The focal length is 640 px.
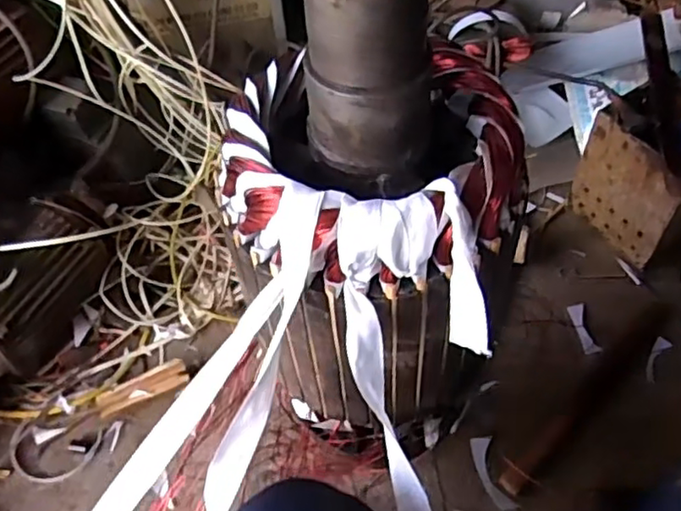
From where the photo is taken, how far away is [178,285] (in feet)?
3.52

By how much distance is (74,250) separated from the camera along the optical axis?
1.00m

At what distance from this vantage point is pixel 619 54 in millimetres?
1174

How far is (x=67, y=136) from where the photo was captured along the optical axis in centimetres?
107.4

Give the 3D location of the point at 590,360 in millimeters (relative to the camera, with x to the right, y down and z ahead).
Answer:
(397, 167, 998)

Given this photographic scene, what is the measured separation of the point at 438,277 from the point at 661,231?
2.400 ft

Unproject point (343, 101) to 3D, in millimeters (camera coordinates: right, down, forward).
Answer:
(2, -96, 393)

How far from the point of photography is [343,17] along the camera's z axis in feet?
1.15

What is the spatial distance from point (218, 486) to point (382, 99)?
297 mm

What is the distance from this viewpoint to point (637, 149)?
95.3 centimetres

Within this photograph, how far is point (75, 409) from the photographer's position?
98.3cm

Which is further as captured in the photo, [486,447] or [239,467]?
[486,447]

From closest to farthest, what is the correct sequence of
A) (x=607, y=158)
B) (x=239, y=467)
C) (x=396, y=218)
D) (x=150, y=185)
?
(x=396, y=218) → (x=239, y=467) → (x=607, y=158) → (x=150, y=185)

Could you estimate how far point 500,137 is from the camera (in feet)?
1.41

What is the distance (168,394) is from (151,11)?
26.39 inches

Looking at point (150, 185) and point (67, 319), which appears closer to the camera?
point (67, 319)

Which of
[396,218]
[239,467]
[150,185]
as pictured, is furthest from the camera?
[150,185]

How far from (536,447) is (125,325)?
667mm

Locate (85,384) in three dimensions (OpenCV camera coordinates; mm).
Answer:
(-386, 194, 1002)

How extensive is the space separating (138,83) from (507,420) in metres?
0.83

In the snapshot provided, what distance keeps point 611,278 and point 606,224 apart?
0.10 metres

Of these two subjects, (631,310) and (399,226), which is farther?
(631,310)

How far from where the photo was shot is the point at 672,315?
1.03 meters
